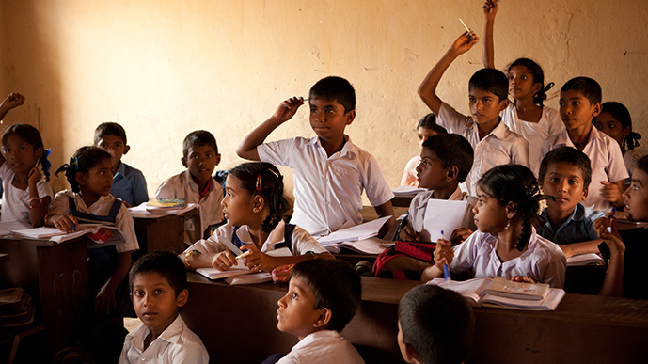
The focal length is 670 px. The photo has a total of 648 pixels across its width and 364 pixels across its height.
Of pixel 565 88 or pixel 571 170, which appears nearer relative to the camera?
pixel 571 170

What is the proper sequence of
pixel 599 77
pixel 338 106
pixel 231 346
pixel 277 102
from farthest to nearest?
pixel 277 102, pixel 599 77, pixel 338 106, pixel 231 346

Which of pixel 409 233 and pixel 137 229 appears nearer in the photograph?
pixel 409 233

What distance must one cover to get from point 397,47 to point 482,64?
0.70m

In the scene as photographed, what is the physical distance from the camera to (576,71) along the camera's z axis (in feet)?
15.4

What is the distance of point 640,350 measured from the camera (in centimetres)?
154

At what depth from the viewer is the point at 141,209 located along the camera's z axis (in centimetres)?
358

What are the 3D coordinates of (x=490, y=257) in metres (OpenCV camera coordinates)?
(0.54, 0.24, 2.16)

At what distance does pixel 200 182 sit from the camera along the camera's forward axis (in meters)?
3.96

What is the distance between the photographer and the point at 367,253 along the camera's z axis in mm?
2526

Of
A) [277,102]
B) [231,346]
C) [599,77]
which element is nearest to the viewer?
[231,346]

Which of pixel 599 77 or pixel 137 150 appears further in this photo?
pixel 137 150

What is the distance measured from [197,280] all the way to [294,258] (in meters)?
0.31

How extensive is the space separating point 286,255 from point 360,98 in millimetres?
3328

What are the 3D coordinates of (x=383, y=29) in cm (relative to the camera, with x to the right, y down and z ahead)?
(47, -121, 530)

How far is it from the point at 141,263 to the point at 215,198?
183cm

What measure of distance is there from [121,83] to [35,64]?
0.99 m

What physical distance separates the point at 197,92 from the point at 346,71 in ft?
4.70

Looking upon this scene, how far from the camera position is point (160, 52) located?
6.10 metres

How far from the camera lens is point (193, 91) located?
601 centimetres

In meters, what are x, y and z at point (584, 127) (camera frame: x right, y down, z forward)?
(1.33, -0.28, 3.40)

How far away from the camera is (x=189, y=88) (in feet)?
19.8

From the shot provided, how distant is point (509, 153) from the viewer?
127 inches
